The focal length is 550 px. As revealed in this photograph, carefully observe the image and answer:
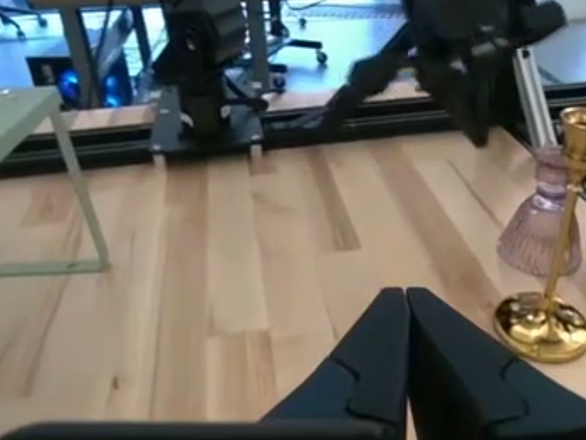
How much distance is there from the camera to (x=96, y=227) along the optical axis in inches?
18.46

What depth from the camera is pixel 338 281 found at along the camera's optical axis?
1.455 ft

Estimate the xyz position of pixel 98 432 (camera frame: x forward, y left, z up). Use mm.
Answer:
(37, 12, -14)

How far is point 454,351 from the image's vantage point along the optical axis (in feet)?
0.24

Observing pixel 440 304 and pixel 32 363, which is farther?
pixel 32 363

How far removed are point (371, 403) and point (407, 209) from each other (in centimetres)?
48.0

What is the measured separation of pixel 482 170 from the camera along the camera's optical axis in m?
0.58

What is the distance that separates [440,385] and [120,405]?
1.072 ft

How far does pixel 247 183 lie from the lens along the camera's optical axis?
597 millimetres

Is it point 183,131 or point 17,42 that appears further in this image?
point 17,42

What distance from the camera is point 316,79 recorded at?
10.383 ft

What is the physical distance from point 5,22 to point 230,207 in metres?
4.29

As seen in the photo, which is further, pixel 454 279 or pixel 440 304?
pixel 454 279

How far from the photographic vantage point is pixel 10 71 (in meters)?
3.55

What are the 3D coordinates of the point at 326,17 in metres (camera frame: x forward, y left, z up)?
(3.996, -0.256, 1.489)

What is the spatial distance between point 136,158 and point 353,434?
0.65m

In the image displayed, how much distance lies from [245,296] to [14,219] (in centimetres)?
27.8

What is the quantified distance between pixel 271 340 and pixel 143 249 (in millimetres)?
172

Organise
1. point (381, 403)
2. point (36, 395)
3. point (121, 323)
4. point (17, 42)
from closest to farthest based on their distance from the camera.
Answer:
1. point (381, 403)
2. point (36, 395)
3. point (121, 323)
4. point (17, 42)

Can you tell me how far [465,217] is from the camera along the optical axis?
0.51 metres

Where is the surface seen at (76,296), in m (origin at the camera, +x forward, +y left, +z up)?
(0.457, 0.171, -0.061)

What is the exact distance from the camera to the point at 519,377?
0.07 meters

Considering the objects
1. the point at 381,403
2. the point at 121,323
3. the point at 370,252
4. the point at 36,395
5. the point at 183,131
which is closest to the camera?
the point at 381,403
